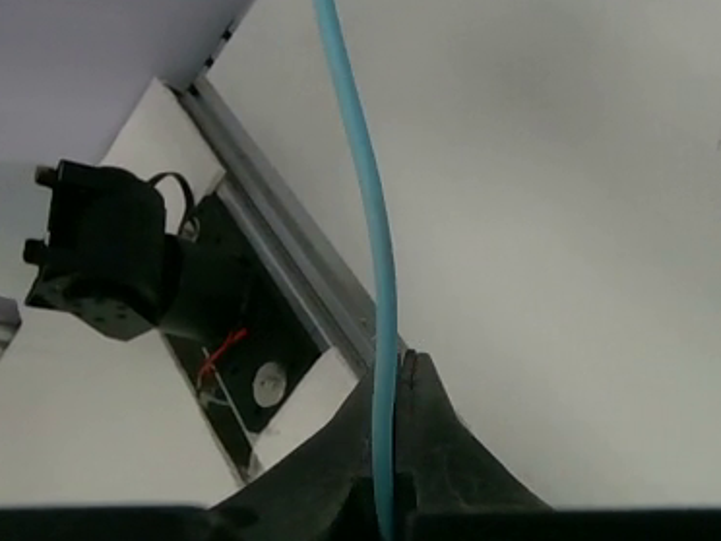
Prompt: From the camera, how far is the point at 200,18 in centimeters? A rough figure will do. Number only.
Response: 71

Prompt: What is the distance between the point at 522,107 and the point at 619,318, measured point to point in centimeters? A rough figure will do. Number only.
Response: 14

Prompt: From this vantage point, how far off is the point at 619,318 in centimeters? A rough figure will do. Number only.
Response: 34

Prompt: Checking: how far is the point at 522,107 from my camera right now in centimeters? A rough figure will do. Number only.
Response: 42

